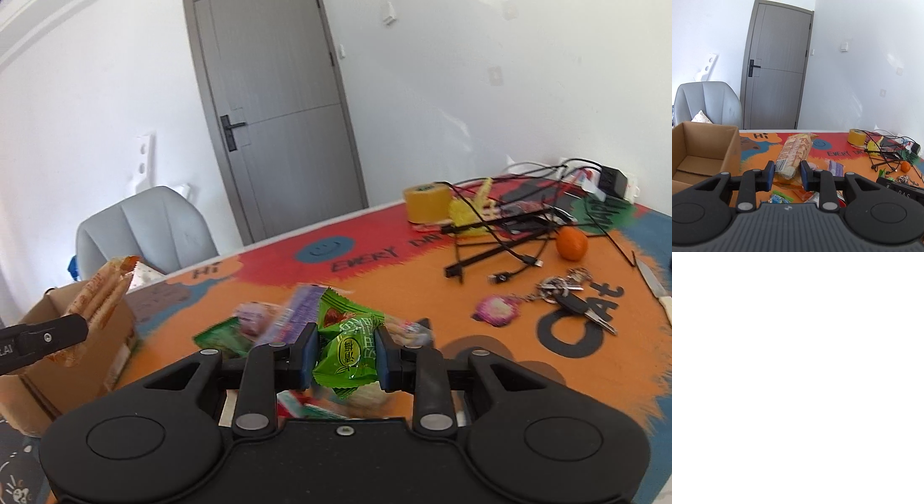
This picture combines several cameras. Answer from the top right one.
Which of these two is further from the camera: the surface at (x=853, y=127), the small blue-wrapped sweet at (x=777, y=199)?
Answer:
Probably the surface at (x=853, y=127).
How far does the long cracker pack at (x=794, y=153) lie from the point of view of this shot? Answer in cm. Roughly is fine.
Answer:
16 centimeters from the camera.
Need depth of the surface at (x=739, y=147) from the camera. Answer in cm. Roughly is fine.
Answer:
The camera is 30 centimeters from the surface at (x=739, y=147).
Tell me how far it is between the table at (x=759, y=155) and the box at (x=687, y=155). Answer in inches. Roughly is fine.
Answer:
Close to 8 inches.
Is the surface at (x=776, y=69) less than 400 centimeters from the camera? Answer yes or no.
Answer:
yes
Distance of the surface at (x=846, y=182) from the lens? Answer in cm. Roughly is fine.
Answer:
It's 9 centimeters away.
